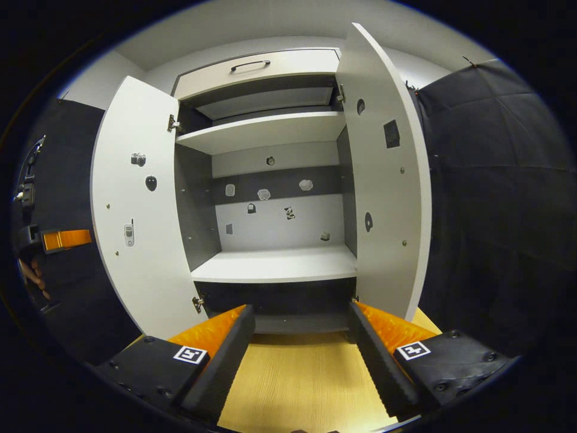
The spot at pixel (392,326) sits 8.9 cm from the camera.
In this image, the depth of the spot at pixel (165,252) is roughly 41.5 cm.
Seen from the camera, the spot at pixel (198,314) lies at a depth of 48.6 cm.
